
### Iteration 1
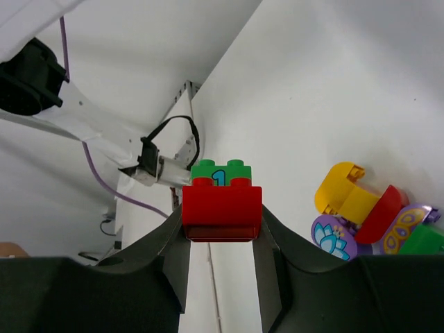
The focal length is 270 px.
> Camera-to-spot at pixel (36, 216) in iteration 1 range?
Seen from the camera, the spot at pixel (36, 216) in iteration 1 lies at a depth of 137.7 cm.

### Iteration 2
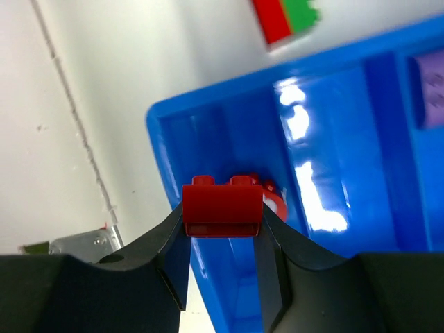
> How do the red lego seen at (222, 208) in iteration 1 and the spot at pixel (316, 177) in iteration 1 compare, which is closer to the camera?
Comparing how far the red lego seen at (222, 208) in iteration 1 and the spot at pixel (316, 177) in iteration 1 are from the camera, the nearer is the red lego seen at (222, 208) in iteration 1.

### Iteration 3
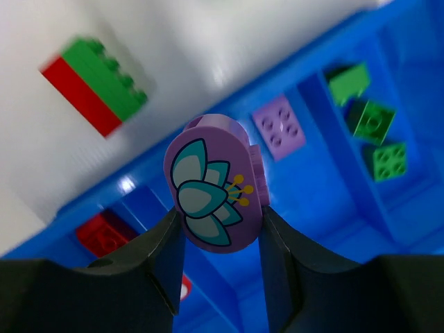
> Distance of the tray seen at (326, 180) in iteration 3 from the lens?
The camera depth at the tray seen at (326, 180) in iteration 3 is 27.4 cm.
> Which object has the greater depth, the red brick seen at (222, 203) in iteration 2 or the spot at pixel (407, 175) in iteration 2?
Between the red brick seen at (222, 203) in iteration 2 and the spot at pixel (407, 175) in iteration 2, the one lying at greater depth is the spot at pixel (407, 175) in iteration 2.
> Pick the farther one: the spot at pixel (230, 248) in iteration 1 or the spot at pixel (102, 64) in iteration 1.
From the camera's viewpoint, the farther of the spot at pixel (230, 248) in iteration 1 and the spot at pixel (102, 64) in iteration 1 is the spot at pixel (102, 64) in iteration 1.
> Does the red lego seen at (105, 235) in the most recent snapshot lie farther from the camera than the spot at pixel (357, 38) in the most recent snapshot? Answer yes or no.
Yes
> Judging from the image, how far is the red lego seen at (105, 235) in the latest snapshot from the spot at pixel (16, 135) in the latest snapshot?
The straight-line distance between the red lego seen at (105, 235) in the latest snapshot and the spot at pixel (16, 135) in the latest snapshot is 11.3 cm.
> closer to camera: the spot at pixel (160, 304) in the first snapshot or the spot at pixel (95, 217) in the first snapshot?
Between the spot at pixel (160, 304) in the first snapshot and the spot at pixel (95, 217) in the first snapshot, the one closer to the camera is the spot at pixel (160, 304) in the first snapshot.
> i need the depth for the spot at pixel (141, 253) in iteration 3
The spot at pixel (141, 253) in iteration 3 sits 7.9 cm from the camera.
